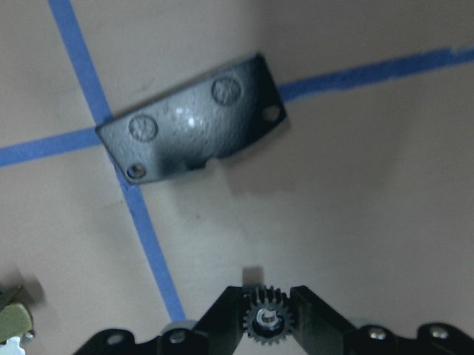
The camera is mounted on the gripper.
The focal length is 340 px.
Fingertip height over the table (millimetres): 48
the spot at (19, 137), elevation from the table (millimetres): 0
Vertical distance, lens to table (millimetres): 178
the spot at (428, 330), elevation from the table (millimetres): 101
